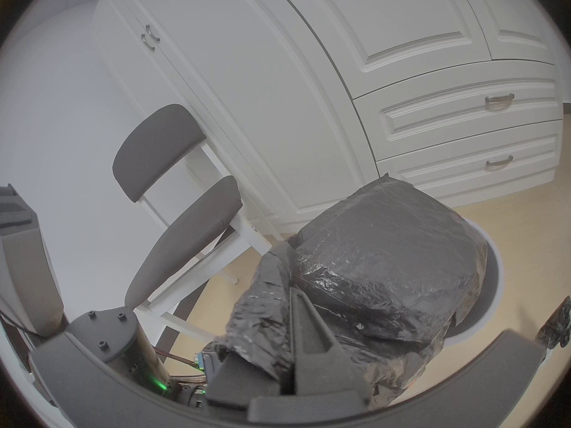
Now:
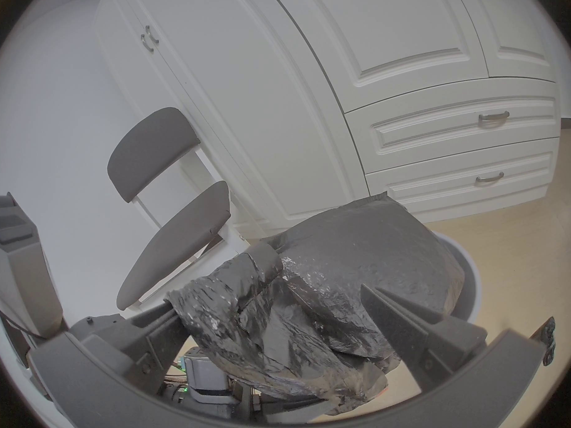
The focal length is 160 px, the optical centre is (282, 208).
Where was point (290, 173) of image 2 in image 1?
[299, 165]
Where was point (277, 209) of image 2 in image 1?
[287, 203]
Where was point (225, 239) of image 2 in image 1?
[237, 230]
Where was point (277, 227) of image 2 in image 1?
[287, 221]
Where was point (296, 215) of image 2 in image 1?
[307, 208]
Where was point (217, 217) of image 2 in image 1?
[228, 208]
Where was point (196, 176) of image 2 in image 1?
[203, 173]
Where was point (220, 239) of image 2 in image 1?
[232, 231]
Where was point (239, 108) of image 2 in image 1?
[245, 100]
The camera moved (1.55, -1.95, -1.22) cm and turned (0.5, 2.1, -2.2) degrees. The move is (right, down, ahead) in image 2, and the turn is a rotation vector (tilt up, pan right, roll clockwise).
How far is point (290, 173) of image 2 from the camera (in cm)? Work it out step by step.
In image 1: (299, 165)
Lens distortion: small
Without the rotation = (299, 165) rotated by (-0.5, -2.1, 2.2) degrees = (295, 167)
Parallax in y = 167 - 173 = -6 px, too small to triangulate
Estimated depth ~ 52.6 cm
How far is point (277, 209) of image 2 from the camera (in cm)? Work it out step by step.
In image 1: (287, 203)
Lens distortion: small
Without the rotation = (287, 203) rotated by (-0.5, -2.1, 2.2) degrees = (281, 204)
Parallax in y = 204 - 209 = -5 px, too small to triangulate
Estimated depth ~ 67.6 cm
